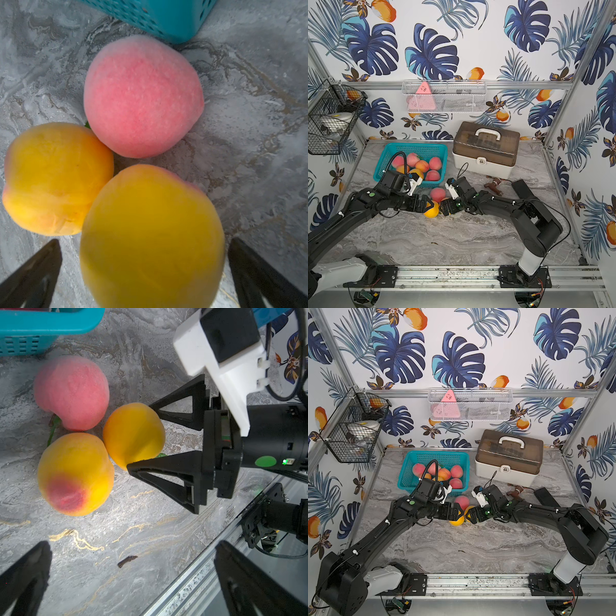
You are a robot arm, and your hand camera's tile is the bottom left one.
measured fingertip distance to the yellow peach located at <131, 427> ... 121 mm
